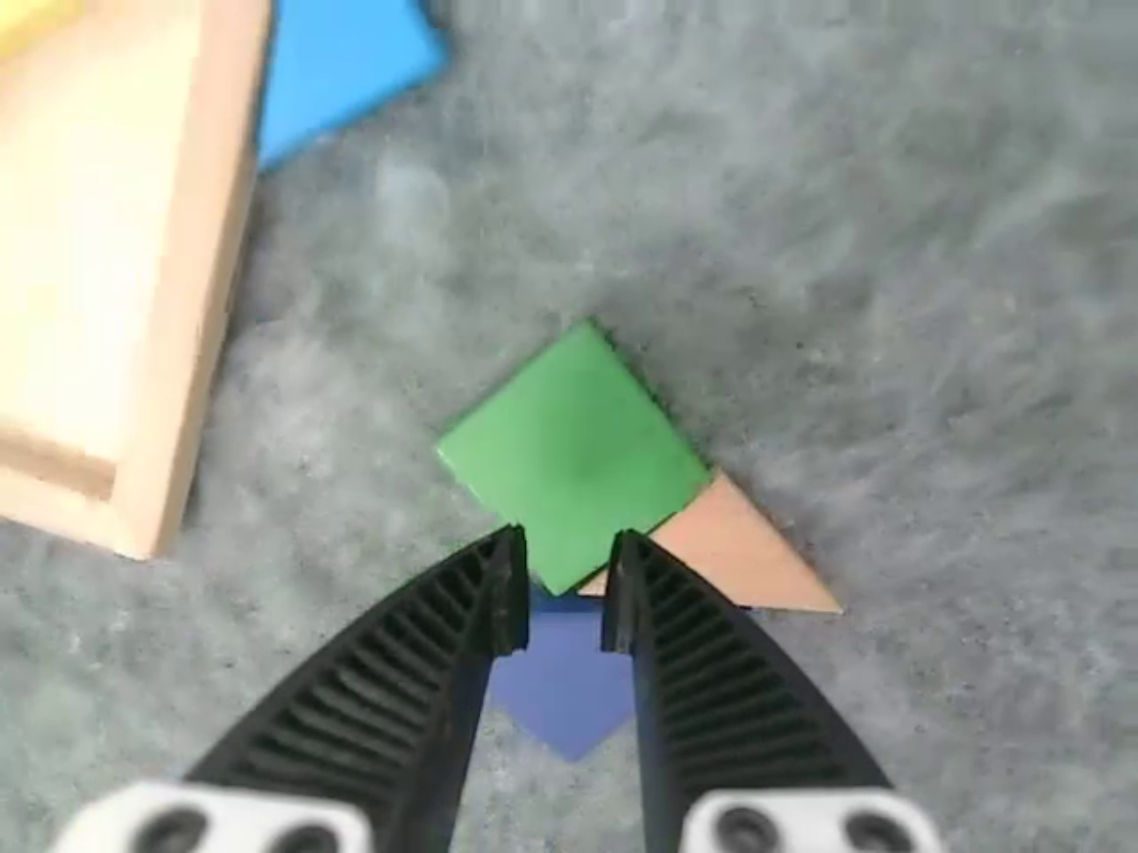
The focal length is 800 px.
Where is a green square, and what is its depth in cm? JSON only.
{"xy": [571, 452], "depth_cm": 14.1}
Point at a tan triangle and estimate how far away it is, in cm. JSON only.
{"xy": [717, 534], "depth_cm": 14.3}
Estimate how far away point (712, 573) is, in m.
0.14
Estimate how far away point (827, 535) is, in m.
0.15
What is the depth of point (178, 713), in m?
0.17
